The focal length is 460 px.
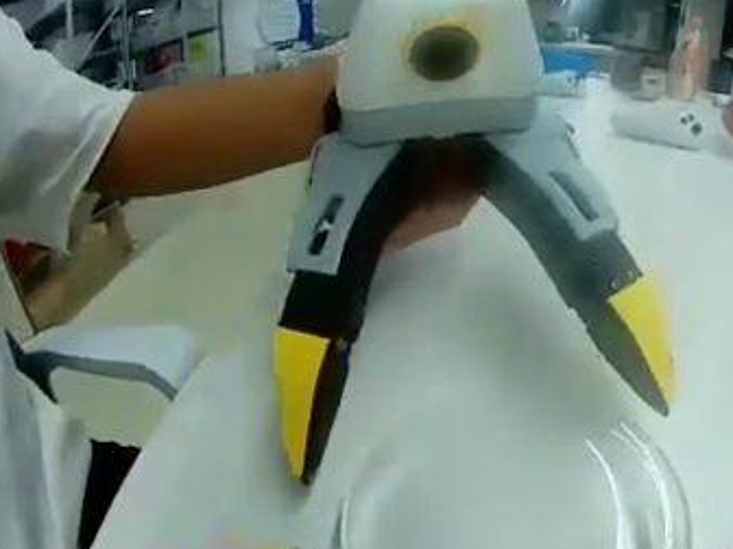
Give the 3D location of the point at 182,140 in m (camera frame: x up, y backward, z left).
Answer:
(0.094, -0.298, 0.135)

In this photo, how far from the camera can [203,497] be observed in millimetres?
153

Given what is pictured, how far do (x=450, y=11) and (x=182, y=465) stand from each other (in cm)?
19.0

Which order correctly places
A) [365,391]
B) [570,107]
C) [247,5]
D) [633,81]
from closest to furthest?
1. [365,391]
2. [570,107]
3. [633,81]
4. [247,5]

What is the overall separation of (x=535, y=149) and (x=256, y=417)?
0.514 ft

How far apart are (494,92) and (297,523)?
0.162 m

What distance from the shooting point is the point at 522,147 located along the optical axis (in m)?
0.170

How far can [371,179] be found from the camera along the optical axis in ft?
0.569

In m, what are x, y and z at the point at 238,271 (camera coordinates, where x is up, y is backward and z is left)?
(0.031, -2.234, 0.641)

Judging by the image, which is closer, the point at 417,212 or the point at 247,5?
the point at 417,212

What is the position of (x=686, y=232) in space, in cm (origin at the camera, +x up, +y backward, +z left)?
(3.8, -27.1, -22.3)

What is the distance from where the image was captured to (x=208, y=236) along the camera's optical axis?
2.726 metres

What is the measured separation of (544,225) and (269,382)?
135 mm

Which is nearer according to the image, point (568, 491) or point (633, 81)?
point (568, 491)

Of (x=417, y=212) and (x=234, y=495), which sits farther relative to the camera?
(x=417, y=212)

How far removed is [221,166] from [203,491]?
216 millimetres

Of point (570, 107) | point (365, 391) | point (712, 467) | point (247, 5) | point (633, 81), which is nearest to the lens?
point (712, 467)

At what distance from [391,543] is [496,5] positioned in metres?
0.174

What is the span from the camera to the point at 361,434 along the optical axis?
167mm

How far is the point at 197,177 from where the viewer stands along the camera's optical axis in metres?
0.317

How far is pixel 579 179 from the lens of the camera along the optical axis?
0.161 m

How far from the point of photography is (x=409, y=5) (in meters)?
0.131

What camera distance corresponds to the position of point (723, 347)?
0.167m
